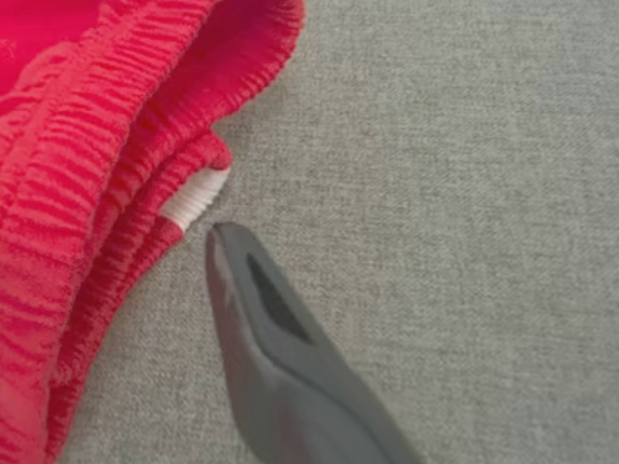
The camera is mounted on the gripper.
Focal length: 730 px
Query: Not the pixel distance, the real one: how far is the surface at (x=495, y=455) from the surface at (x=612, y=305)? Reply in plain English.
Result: Looks like 3.9 cm.
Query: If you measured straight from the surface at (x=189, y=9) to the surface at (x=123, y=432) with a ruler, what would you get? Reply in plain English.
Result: Around 8.2 cm, point to point.
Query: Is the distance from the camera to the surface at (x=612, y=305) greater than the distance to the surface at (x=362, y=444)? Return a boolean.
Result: true
